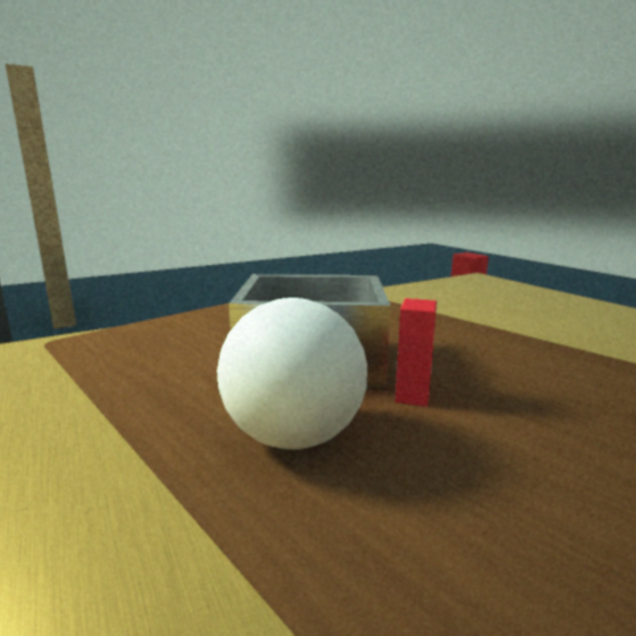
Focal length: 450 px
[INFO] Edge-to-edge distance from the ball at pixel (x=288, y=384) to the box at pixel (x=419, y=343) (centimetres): 3.2 cm
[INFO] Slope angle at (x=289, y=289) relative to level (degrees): 90°
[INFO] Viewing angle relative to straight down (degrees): 72°
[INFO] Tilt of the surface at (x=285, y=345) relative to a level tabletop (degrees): 49°
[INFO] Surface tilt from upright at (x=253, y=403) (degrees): 0°
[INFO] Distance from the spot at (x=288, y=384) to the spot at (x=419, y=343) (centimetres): 9.7 cm
